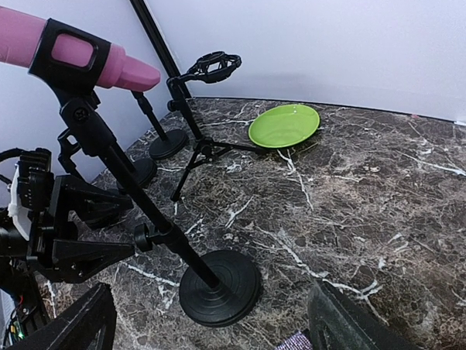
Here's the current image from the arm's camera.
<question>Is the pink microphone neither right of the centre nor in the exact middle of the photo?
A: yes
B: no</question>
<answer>A</answer>
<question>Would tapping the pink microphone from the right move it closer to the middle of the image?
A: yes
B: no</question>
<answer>B</answer>
